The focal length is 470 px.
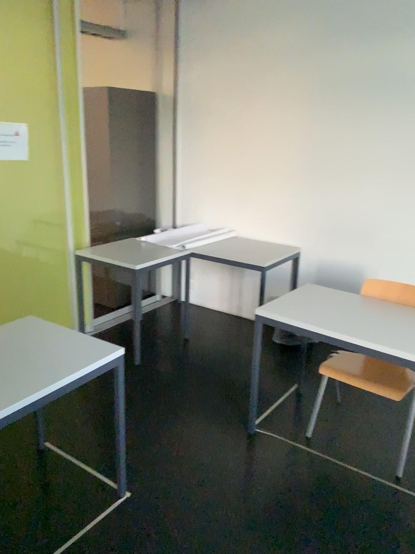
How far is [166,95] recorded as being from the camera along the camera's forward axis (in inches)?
163

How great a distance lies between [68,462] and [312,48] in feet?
10.0

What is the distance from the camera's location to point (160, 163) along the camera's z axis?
14.2 ft

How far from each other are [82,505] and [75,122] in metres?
2.42

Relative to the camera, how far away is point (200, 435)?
2.59 meters

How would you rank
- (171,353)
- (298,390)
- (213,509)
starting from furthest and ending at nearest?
1. (171,353)
2. (298,390)
3. (213,509)

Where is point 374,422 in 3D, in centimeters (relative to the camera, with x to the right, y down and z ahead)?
(95, 83, 272)

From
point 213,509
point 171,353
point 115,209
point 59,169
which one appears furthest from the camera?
point 115,209

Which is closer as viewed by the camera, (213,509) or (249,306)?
(213,509)

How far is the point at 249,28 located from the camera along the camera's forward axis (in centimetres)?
357

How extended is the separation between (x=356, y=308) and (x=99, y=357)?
1338 mm

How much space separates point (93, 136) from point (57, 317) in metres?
1.49

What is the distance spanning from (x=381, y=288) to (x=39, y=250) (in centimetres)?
225

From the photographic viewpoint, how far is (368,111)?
3.22 m

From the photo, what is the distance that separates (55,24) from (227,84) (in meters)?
1.36

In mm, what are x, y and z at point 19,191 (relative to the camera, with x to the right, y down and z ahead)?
(-1223, -553, 3080)

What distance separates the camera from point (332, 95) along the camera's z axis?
3330mm

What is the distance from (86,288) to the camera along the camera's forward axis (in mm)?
3763

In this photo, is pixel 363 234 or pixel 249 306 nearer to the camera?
pixel 363 234

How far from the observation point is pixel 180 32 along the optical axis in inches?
155

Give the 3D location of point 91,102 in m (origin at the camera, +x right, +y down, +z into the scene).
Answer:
(-0.93, -1.39, 3.76)

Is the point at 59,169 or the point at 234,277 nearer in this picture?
the point at 59,169

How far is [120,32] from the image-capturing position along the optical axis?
4254 millimetres
